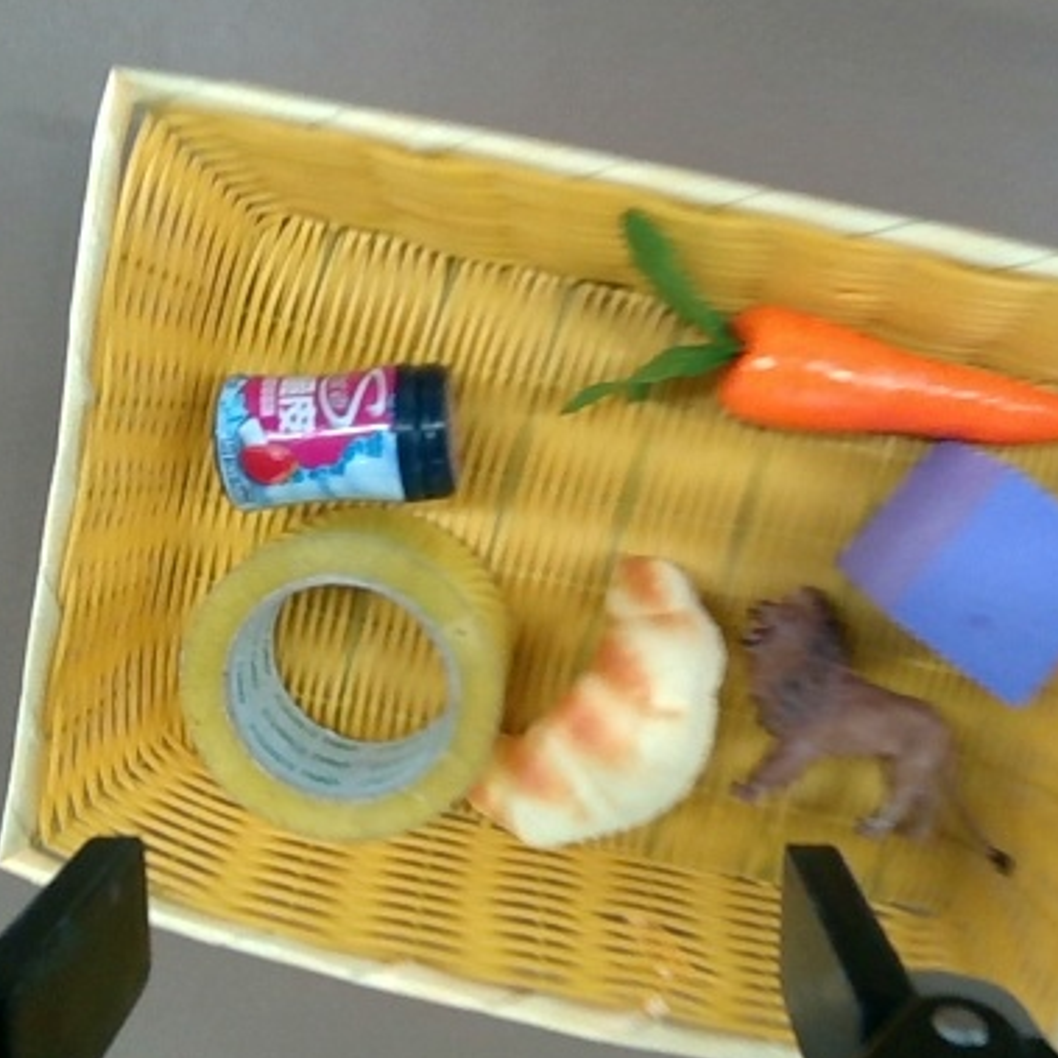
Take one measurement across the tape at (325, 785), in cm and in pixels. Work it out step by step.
Real size ≈ 11.0 cm
Edges: (285, 536), (418, 822)
Size in pixels = √((418 - 285)² + (822 - 536)²) = 315 px
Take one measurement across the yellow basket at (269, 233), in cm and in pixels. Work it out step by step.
Real size ≈ 29.2 cm
Edges: (548, 1025), (723, 183)
Size in pixels = √((723 - 548)² + (1025 - 183)²) = 860 px
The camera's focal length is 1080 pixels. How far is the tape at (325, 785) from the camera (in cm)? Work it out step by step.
Distance from the camera = focal length · real size / size in pixels = 1080 · 11.0 / 315 = 37.7 cm
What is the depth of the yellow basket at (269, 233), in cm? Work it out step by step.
Distance from the camera = focal length · real size / size in pixels = 1080 · 29.2 / 860 = 36.7 cm
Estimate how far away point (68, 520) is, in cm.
35.7
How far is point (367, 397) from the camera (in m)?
0.36
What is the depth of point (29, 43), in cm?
39.3
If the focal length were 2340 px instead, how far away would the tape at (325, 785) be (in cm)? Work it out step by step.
Distance from the camera = focal length · real size / size in pixels = 2340 · 11.0 / 315 = 81.7 cm
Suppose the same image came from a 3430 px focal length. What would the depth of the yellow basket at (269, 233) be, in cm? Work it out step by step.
Distance from the camera = focal length · real size / size in pixels = 3430 · 29.2 / 860 = 116.5 cm
